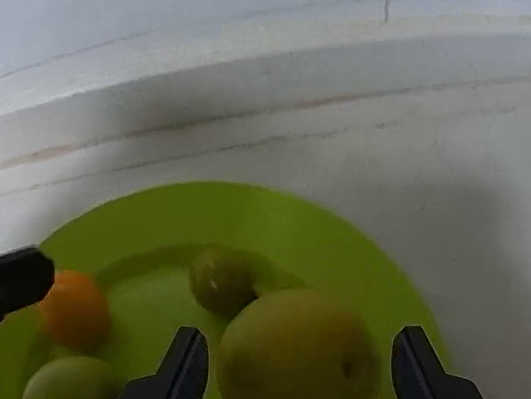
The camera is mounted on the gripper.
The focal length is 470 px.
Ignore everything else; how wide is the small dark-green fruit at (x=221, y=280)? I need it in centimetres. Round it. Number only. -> 3
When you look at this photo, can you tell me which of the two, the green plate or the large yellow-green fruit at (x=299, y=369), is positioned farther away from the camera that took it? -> green plate
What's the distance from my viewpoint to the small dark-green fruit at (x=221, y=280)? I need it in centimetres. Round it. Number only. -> 19
